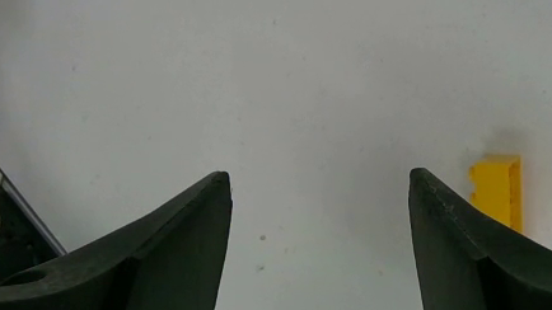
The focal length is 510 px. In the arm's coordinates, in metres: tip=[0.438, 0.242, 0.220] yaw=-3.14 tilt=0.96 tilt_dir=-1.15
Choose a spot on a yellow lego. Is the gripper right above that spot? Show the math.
Yellow lego: pixel (496, 174)
Where the gripper would land: (481, 136)
Gap right in the image ≈ 0.015 m
Gap up in the image ≈ -0.018 m
Image right, in the arm's axes = (cos(yaw), sin(yaw)) = (cos(-3.14), sin(-3.14)) = (-1.000, -0.002)
Image up, in the arm's axes = (-sin(yaw), cos(yaw)) = (0.002, -1.000)
Move = gap right × image right + gap up × image up = 0.015 × (-1.000, -0.002) + (-0.018) × (0.002, -1.000) = (-0.015, 0.018) m
Target = tip + move = (0.438, 0.242) + (-0.015, 0.018) = (0.423, 0.260) m
Distance to move = √((-0.015)² + 0.018²) = 0.023 m
Lined up (within 0.02 m)? 0.023 ≥ 0.02, so no
